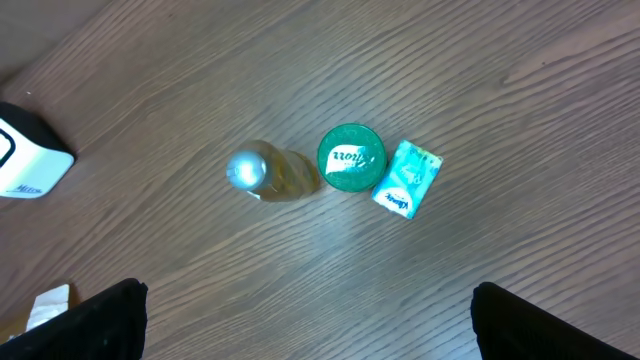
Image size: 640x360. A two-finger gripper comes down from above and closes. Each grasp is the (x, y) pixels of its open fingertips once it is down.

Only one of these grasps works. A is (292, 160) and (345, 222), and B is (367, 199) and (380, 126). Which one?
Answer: B

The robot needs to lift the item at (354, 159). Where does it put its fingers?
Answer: [[349, 116], [356, 202]]

